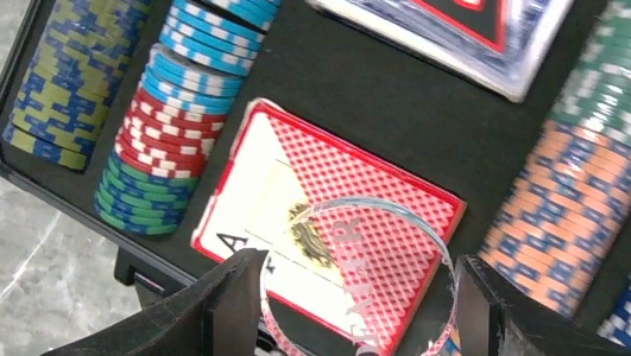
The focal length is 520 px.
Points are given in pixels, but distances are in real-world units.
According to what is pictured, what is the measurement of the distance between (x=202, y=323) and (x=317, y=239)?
10.2 centimetres

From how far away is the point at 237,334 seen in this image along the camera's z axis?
116mm

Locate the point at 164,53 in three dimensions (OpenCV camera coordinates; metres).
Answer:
(-0.058, -0.049, 0.214)

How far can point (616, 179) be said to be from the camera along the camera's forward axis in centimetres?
15.9

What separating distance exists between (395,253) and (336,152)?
0.143ft

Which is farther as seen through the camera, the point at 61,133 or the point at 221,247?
the point at 61,133

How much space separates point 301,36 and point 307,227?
76 millimetres

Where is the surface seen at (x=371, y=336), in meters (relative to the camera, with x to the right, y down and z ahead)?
(0.021, 0.060, 0.191)

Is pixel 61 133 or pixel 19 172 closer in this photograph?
pixel 61 133

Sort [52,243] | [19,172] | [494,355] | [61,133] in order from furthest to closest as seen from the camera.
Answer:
[52,243]
[19,172]
[61,133]
[494,355]

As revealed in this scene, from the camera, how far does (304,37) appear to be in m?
0.209

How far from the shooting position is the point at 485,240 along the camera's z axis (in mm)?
185

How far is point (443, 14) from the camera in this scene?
7.02 inches

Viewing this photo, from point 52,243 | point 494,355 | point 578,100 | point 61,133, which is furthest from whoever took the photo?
point 52,243

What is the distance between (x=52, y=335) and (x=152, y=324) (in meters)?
0.252

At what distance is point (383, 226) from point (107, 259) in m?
0.178

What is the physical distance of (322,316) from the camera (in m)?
0.197

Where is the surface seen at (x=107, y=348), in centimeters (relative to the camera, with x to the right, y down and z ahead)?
(-3.2, 2.6, 8.3)

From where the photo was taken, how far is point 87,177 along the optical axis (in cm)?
24.1

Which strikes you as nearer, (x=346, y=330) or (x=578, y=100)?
(x=578, y=100)

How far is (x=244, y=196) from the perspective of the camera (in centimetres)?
20.6

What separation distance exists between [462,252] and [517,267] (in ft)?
0.081

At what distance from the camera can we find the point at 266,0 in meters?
0.209
